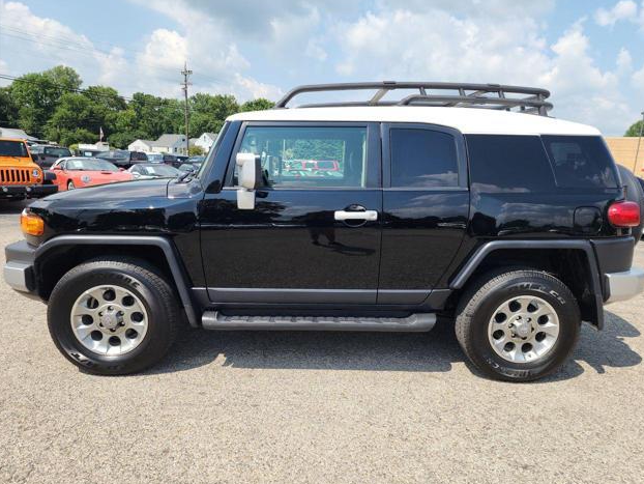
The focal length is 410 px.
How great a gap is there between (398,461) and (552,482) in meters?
0.76

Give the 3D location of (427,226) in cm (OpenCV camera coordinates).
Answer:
(74, -11, 287)

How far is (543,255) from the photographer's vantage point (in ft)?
10.2

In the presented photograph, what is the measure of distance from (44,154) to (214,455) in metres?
24.3

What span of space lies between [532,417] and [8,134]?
74.7 metres

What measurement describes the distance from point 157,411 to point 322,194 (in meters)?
1.75

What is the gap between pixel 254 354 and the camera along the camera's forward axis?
10.8 feet

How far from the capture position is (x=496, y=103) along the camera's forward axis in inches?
126

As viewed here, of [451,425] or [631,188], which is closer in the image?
[451,425]

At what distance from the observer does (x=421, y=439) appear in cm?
234

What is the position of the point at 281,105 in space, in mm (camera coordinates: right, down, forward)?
(-333, -1114, 3338)

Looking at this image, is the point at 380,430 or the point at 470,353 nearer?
the point at 380,430

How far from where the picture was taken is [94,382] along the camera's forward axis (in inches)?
113

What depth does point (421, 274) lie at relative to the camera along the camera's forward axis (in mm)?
2990

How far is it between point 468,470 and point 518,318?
4.03 feet

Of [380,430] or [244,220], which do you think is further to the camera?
[244,220]

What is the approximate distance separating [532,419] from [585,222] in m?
1.39

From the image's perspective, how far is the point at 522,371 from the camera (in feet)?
9.65

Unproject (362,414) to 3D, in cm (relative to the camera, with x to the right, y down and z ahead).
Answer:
(26, 107, 257)

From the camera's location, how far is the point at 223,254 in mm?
2928

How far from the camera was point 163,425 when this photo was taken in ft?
7.94
